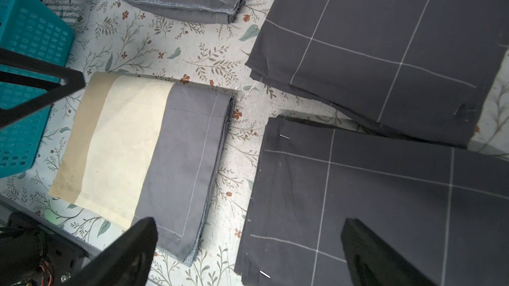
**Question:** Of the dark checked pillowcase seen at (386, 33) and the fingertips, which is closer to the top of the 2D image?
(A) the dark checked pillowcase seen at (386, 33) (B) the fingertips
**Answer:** (A)

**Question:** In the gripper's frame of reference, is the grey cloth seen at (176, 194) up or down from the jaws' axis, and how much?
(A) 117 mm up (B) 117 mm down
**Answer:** (B)

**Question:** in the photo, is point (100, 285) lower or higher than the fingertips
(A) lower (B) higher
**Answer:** (A)

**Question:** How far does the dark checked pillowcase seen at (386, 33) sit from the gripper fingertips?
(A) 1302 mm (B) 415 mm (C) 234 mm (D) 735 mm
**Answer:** (C)

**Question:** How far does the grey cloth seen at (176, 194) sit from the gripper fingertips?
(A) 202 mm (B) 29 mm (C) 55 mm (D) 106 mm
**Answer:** (A)

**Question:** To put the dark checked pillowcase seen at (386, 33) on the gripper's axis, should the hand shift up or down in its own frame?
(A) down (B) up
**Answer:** (B)

